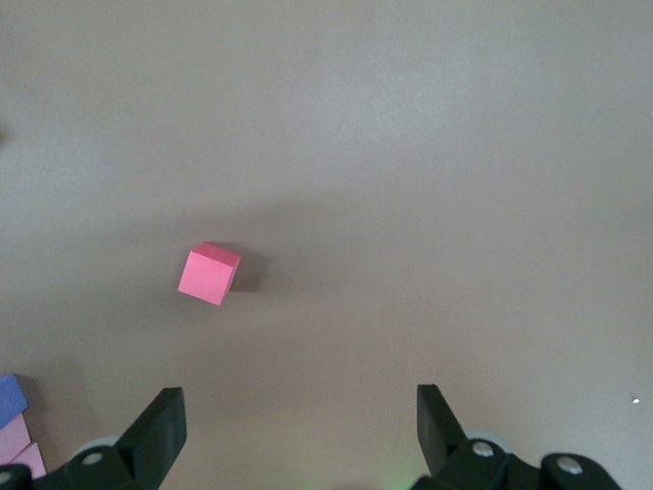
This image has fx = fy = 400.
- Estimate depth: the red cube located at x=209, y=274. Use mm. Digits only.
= 518
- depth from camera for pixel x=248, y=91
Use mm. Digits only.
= 530
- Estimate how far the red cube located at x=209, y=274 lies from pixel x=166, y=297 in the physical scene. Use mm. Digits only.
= 124
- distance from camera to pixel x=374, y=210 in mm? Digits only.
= 567
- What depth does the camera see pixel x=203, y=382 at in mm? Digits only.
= 626
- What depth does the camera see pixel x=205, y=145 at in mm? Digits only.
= 545
